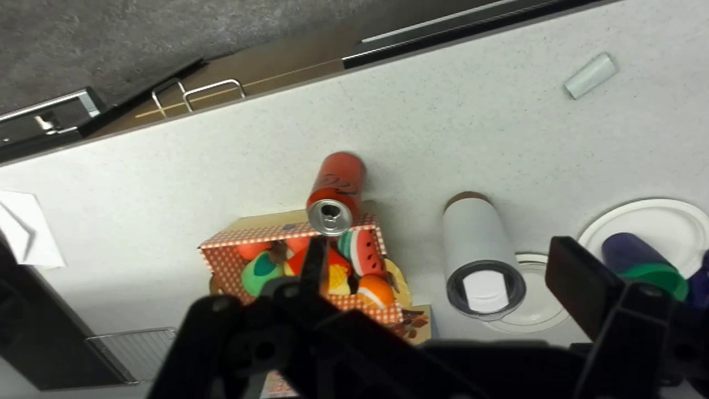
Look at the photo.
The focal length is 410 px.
[request] does pixel (x=77, y=271) sit closer to the lens than pixel (x=202, y=157) does
Return a boolean.
[reply] False
[request] Give the pixel coordinates of the checkered basket.
[reply] (x=271, y=223)
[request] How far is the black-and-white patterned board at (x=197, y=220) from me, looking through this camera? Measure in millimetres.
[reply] Not found
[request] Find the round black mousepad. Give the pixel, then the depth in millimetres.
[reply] Not visible
[request] the depth at pixel (x=90, y=169)? Measure in millimetres.
[reply] 656 millimetres
